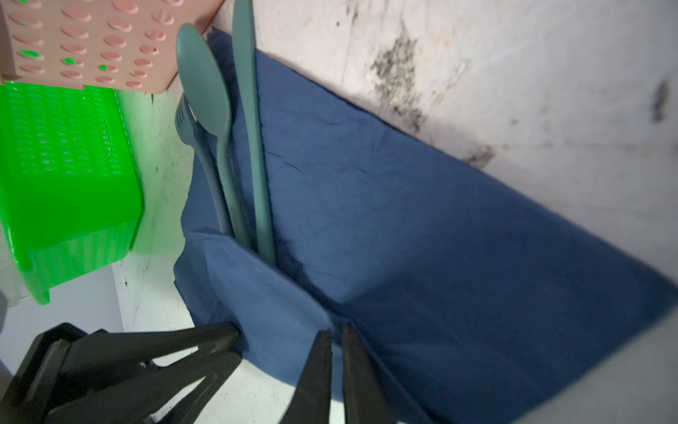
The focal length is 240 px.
Operator: how far from the teal spoon near (206, 93) are the gripper tips right now
In centimeters, please.
Robot: 13.0
Operator: how far do the fingers have to go forward to get to the green basket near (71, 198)
In centimeters, please.
Robot: 14.7
Operator: Relative to the gripper, how far over to the left or right is the green basket in centimeters? Positive means right.
Robot: -25.0
